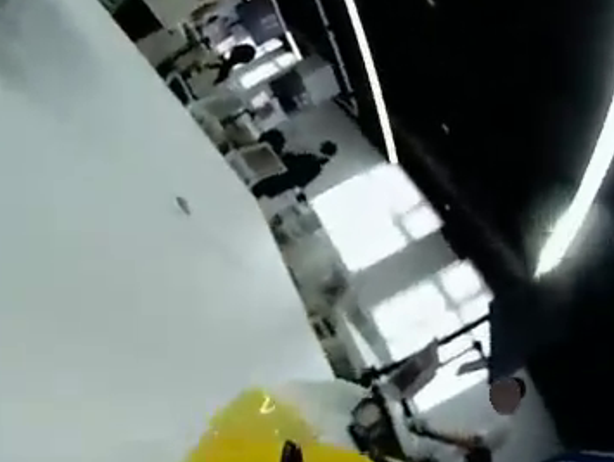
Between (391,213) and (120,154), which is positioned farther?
(391,213)

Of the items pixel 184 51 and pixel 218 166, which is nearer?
pixel 218 166

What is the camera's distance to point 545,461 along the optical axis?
3.03 meters

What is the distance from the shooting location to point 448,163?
14.358 ft

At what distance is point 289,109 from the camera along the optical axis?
388.4 cm

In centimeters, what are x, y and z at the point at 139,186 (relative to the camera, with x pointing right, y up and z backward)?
(-22.8, 6.5, -46.2)

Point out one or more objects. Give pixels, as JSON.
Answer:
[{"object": "block", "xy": [249, 436]}]

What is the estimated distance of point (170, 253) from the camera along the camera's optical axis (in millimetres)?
454

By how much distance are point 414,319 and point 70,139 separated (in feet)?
15.86

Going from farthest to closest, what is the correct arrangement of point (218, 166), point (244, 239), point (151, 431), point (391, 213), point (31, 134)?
point (391, 213), point (218, 166), point (244, 239), point (31, 134), point (151, 431)

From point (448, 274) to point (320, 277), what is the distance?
1821 mm

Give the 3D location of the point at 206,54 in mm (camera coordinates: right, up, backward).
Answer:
(-803, 1469, -2689)

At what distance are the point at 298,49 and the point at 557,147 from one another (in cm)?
524.2

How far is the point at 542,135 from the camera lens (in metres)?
2.44

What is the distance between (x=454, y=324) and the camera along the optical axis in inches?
177.92

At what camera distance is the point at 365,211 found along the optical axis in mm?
5640

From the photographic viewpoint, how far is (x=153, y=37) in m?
2.48

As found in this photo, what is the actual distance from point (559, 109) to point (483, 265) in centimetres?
297.8
